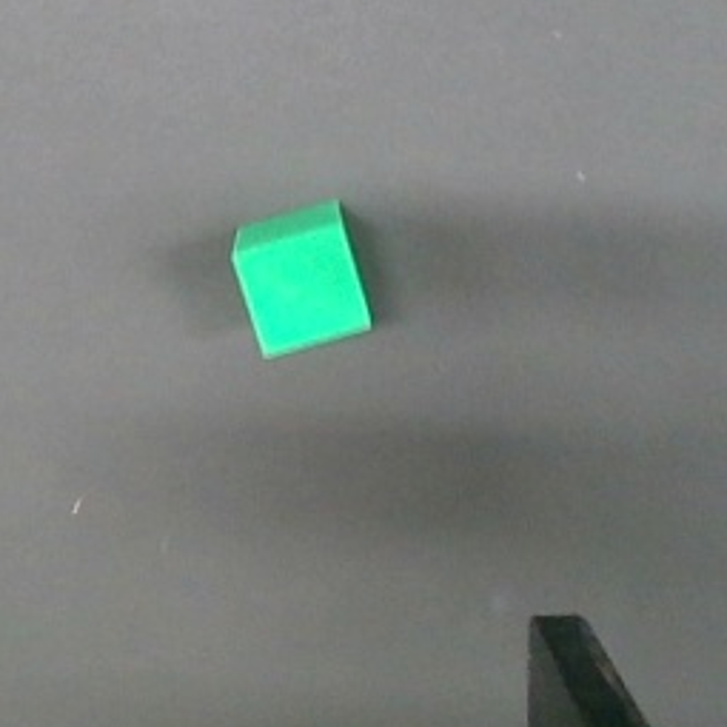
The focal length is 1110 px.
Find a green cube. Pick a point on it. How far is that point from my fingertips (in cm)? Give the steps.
Where the fingertips would meet: pixel (210, 692), depth ≈ 16.4 cm
Green cube: pixel (300, 283), depth ≈ 34.1 cm
Forward = object depth − fingertip depth = 34.1 − 16.4 = 17.7 cm
Right of the fingertips ≈ 1.7 cm
Down from the fingertips ≈ -5.9 cm
Straight-line distance = √(forward² + right² + down²) = √(17.7² + 1.7² + (-5.9)²) = 18.7 cm
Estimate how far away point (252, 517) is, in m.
0.39
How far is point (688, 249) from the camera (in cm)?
36.7
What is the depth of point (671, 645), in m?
0.40
